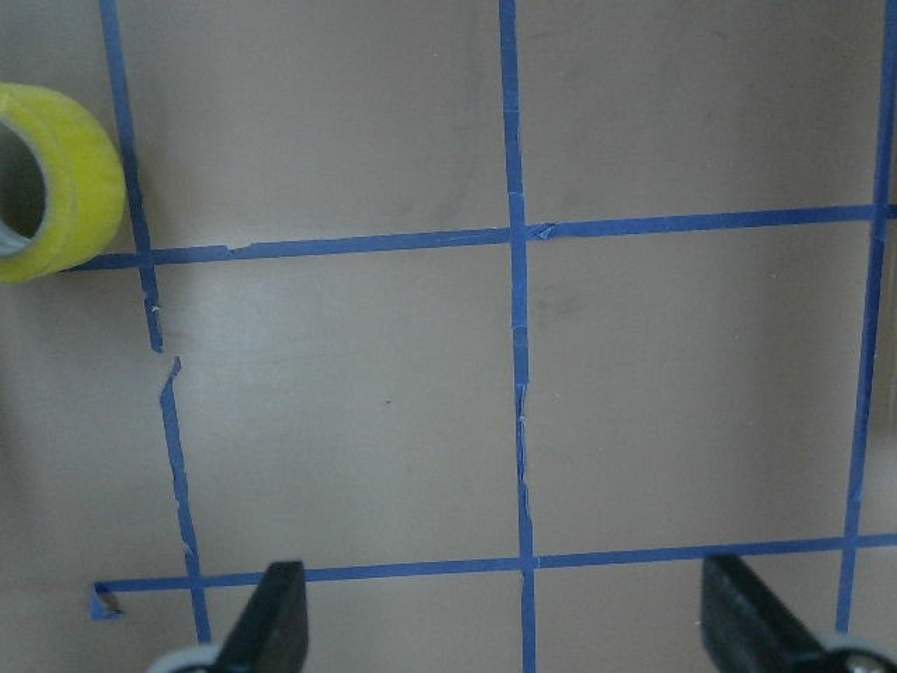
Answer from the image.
<question>Q: how far are the fingertips from the tape at (x=60, y=168)? Write numbers in words.</question>
<answer>Thirty-two centimetres</answer>
